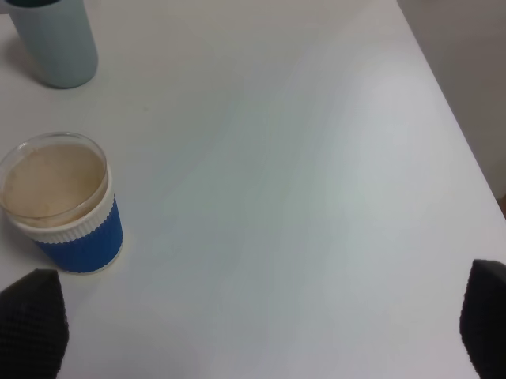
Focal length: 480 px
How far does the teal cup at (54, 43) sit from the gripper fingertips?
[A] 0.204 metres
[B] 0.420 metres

B

